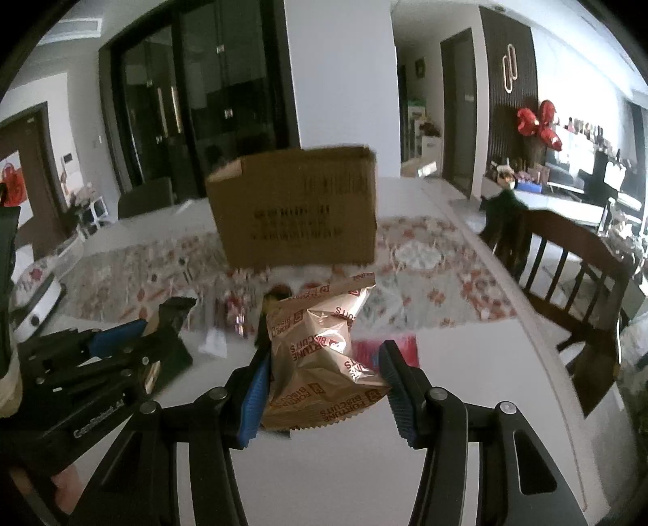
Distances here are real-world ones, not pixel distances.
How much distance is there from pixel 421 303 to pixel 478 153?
8.598 feet

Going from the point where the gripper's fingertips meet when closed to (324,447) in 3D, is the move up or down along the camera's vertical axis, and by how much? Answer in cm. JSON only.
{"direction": "down", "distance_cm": 9.9}

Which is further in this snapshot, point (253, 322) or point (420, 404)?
point (253, 322)

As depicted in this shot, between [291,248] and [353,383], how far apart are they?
279mm

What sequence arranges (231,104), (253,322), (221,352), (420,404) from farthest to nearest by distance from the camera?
(231,104) > (253,322) > (221,352) > (420,404)

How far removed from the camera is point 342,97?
112.4cm

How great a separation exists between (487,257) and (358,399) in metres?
0.362

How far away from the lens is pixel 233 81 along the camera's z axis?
1.112 m

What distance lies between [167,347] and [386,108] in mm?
1500

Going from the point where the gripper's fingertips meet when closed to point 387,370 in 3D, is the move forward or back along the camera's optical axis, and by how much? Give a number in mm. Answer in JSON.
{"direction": "back", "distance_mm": 32}

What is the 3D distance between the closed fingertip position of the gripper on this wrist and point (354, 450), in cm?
10.7

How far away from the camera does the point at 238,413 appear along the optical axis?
6.5 centimetres

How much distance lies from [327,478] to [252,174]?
1.068 ft

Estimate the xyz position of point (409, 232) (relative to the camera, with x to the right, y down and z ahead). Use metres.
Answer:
(0.144, -0.082, 0.423)

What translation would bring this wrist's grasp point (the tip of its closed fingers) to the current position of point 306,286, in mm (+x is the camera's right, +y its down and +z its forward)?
(-29, -26, 202)

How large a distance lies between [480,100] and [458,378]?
2732mm

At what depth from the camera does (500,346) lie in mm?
218

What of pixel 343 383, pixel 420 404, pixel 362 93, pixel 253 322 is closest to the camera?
pixel 420 404

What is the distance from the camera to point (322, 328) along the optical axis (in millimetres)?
99

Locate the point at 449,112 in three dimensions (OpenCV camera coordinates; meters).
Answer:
(1.632, -2.231, 2.510)

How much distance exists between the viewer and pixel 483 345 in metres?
0.224

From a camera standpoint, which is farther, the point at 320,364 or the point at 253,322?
the point at 253,322

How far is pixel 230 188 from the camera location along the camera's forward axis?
11.52 inches

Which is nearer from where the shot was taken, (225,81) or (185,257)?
(185,257)

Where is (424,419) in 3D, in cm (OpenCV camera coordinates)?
(3.0, 4.3, 6.4)

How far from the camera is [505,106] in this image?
1.472m

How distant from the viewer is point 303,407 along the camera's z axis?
0.306 ft
